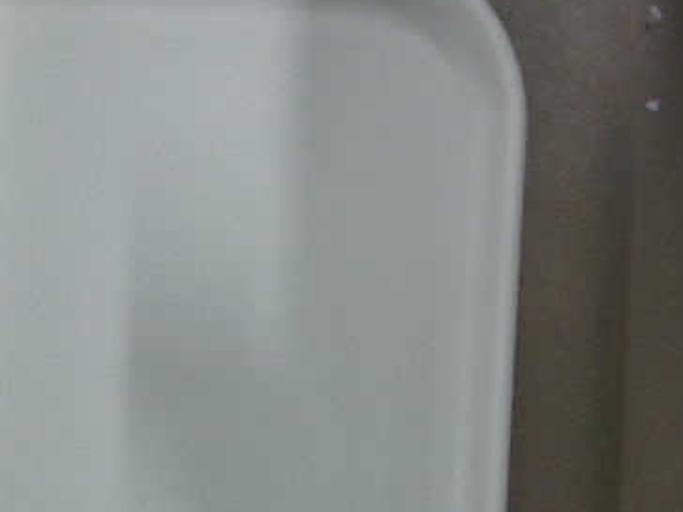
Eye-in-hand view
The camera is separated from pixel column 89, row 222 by 170 millimeters.
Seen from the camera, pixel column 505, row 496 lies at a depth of 157 millimeters.
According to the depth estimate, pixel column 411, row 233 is 160 millimeters from the camera.
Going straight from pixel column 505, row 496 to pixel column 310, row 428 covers 38 millimeters.
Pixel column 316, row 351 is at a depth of 163 millimeters.
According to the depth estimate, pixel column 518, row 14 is 157 millimeters from the camera.
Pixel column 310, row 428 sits 163 millimeters from the camera.
